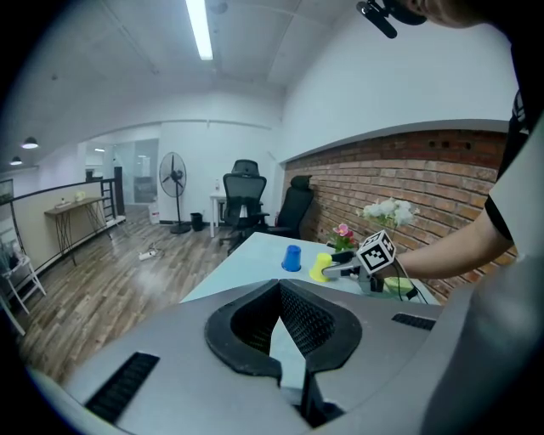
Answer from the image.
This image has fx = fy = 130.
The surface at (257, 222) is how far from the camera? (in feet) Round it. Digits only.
6
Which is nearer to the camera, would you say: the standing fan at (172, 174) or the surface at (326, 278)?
surface at (326, 278)
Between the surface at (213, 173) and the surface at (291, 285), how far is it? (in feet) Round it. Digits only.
9
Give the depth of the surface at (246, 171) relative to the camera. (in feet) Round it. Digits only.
5
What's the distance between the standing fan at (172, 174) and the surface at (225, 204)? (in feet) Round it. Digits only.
4
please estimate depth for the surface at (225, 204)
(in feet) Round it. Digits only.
6
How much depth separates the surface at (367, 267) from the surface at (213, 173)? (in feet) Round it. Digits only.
7
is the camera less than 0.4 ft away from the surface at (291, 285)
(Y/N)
Y
